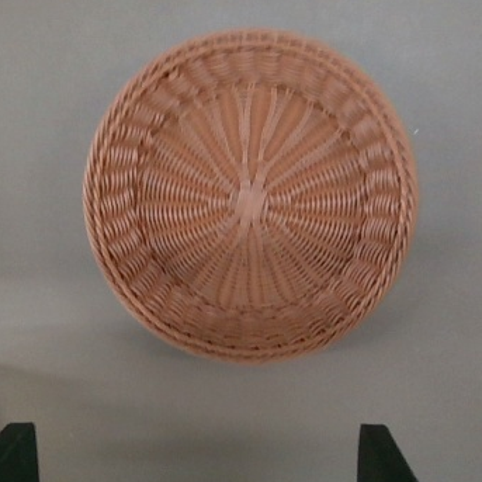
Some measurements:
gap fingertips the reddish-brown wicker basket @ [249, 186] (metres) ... 0.372
